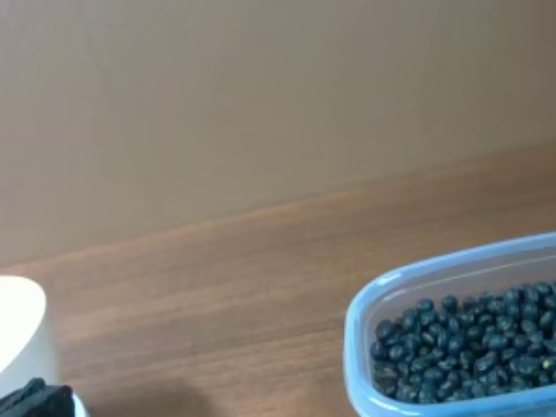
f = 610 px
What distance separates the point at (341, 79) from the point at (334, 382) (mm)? Somewhere around 309mm.
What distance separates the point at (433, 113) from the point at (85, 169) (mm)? Somewhere around 359mm.
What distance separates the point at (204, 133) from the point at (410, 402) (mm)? Somewhere around 406mm.
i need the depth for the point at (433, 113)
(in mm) Depth: 589mm.
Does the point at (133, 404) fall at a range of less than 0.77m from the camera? Yes.
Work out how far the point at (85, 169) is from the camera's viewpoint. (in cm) 64.8cm.
